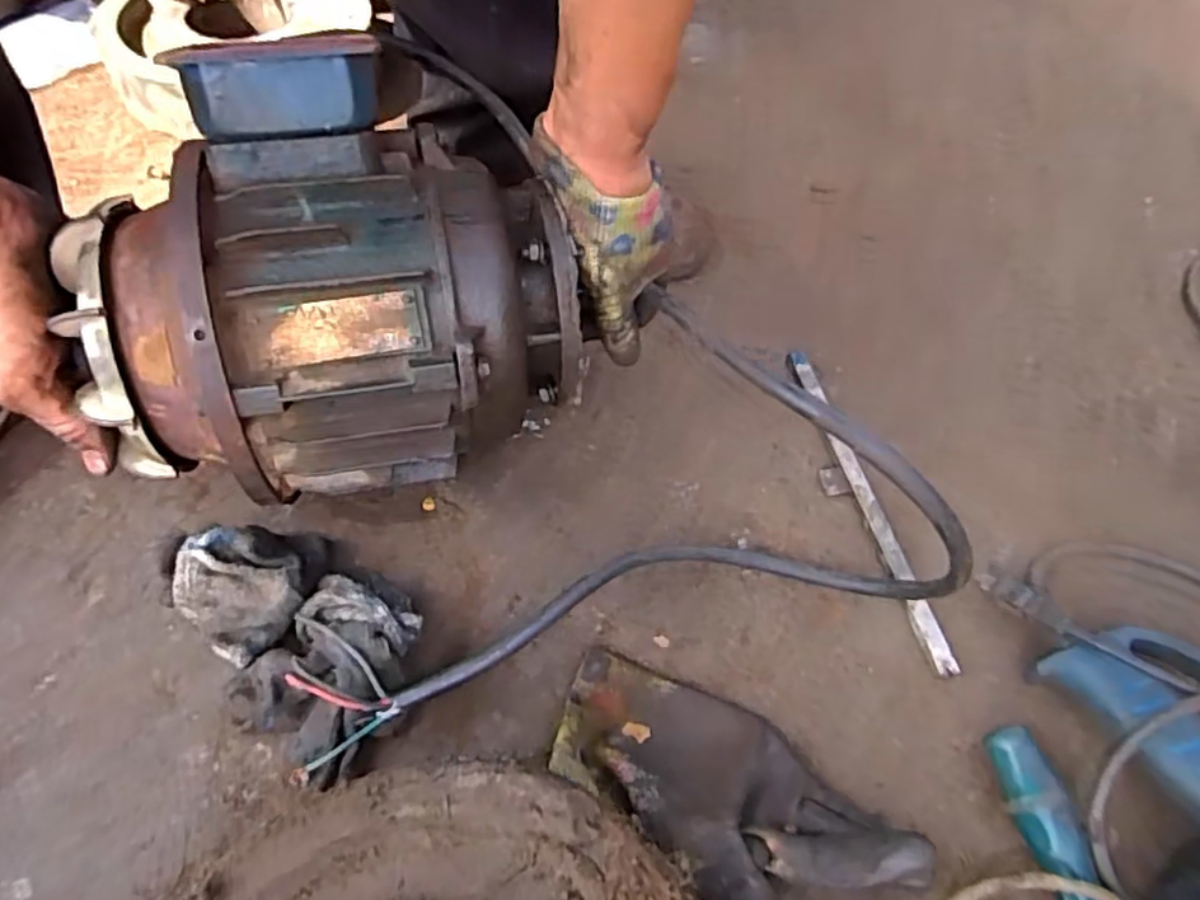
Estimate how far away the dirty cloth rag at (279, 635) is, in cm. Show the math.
Opposite edges: (171, 539), (394, 693)
Actual span: about 14.7 cm
Span in pixels = sqrt((394 - 171)^2 + (693 - 539)^2) = 271 px
Focal length: about 740 px
Distance = focal length * actual span / span in pixels = 740 * 14.7 / 271 = 40.1 cm
